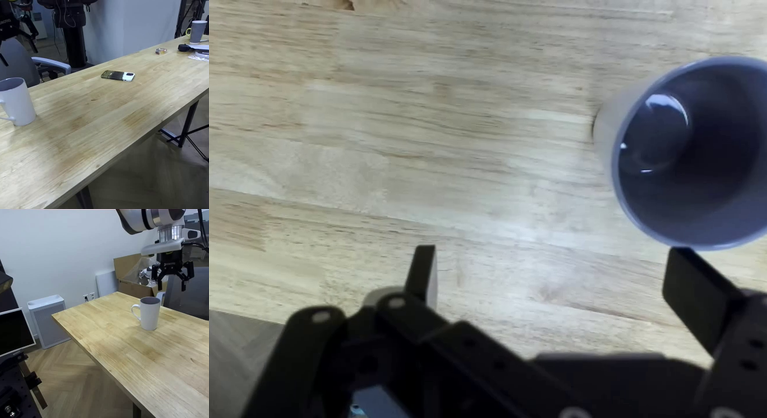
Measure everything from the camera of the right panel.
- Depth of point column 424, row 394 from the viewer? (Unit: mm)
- 98 mm.
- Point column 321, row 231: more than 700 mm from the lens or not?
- Nope.
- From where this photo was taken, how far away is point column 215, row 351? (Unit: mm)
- 1329 mm.
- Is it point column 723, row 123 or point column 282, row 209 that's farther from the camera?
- Point column 282, row 209.
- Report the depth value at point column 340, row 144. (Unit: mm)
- 336 mm.
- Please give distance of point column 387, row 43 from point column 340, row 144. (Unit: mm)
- 86 mm.
